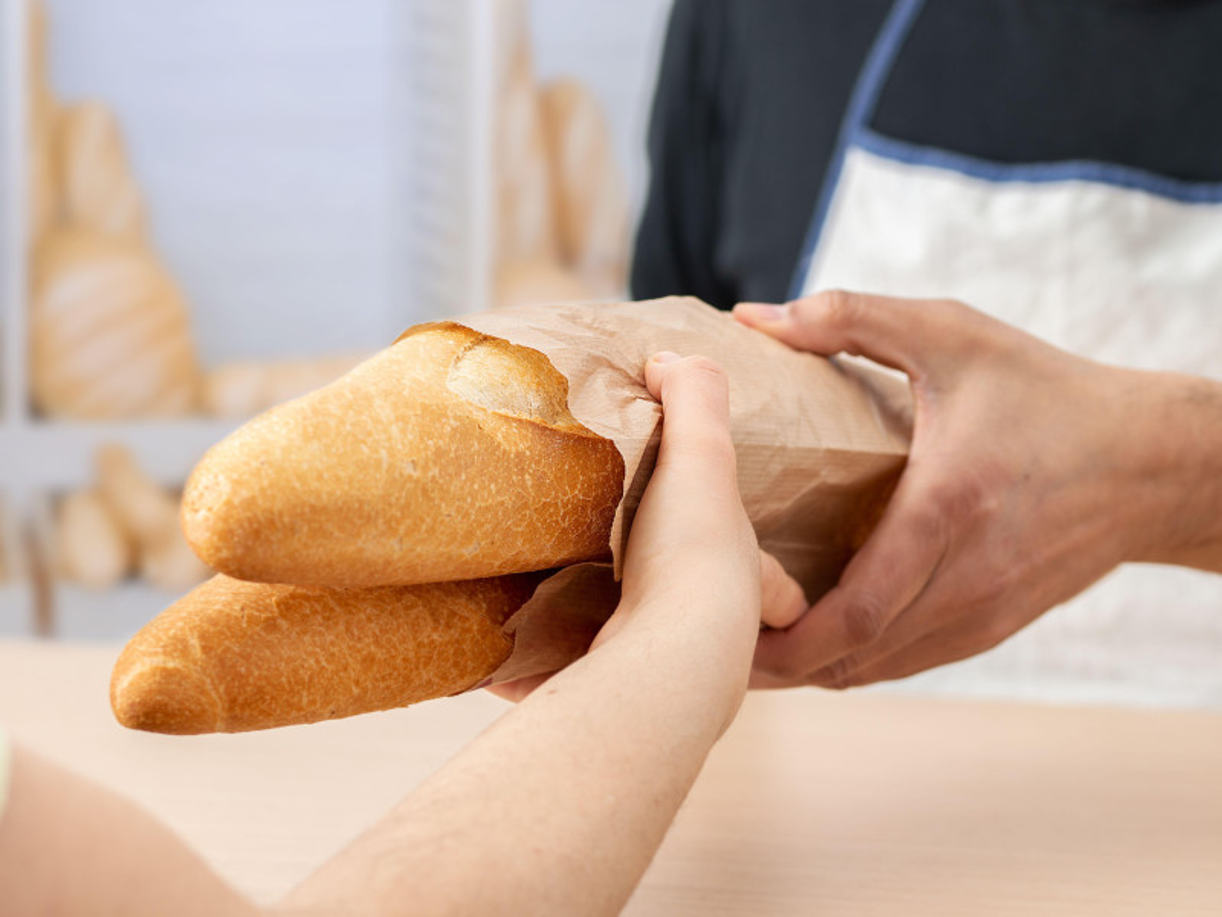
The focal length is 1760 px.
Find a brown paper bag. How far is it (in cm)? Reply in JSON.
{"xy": [773, 427], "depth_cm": 80.8}
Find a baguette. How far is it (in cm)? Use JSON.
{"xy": [411, 473], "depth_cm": 66.7}
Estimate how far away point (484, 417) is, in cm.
70.8
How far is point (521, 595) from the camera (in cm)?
76.7
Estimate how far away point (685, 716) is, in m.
0.599
